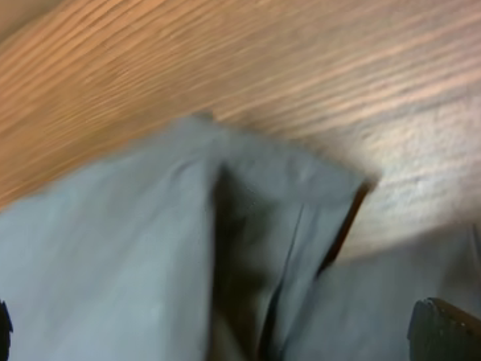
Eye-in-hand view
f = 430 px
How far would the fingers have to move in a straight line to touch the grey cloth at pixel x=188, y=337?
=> approximately 65mm
